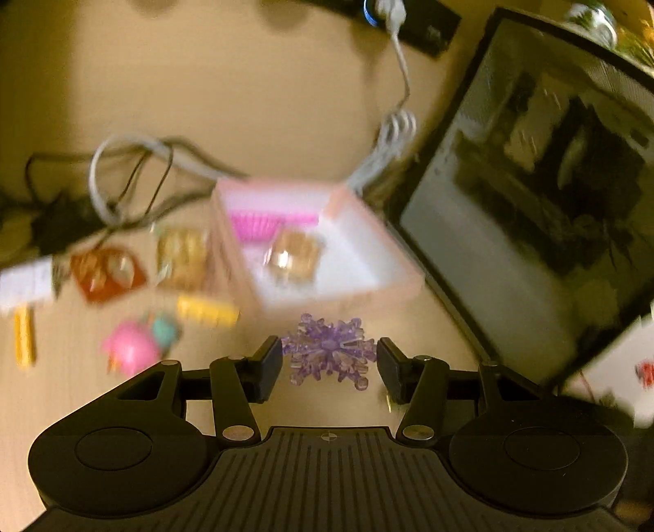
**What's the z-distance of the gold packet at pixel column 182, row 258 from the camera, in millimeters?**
The camera is 287 mm from the gold packet at pixel column 182, row 258.

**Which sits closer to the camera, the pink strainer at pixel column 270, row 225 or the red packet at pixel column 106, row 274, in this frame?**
That's the red packet.

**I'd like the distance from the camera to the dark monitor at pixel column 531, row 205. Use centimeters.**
Close to 30.6 cm.

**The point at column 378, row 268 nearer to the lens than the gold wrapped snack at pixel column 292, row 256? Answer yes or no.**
No

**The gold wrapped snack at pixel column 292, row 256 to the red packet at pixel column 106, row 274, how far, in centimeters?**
Straight line: 20.4 cm.

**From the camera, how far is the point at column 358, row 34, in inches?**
12.3 in or so.

